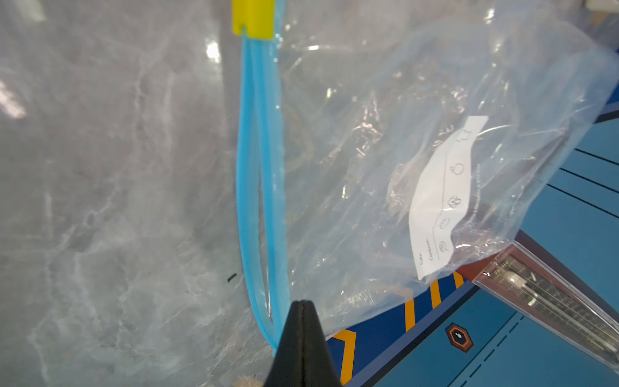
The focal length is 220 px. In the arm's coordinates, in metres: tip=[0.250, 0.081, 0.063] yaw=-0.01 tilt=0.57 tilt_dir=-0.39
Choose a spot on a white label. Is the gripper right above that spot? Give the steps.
White label: at (439, 206)
Where the gripper would land: (262, 232)
Error right in the picture: about 0.133 m
Error up in the picture: about -0.017 m (measured in the arm's xy plane; from this camera angle, the point appears above the landing spot)
Picture right, in the arm's axes = (cos(yaw), sin(yaw)) = (cos(-0.01), sin(-0.01)) = (1.000, -0.010)
Picture up, in the arm's axes = (-sin(yaw), cos(yaw)) = (0.010, 1.000)
Move = error right * picture right + error up * picture up = 0.133 * (1.000, -0.010) + (-0.017) * (0.010, 1.000) = (0.133, -0.018) m
New position = tip + move = (0.250, 0.081) + (0.133, -0.018) = (0.383, 0.063) m
Length of the move = sqrt(0.133^2 + (-0.018)^2) = 0.134 m
Lined up (within 0.02 m)? 0.134 >= 0.02, so no
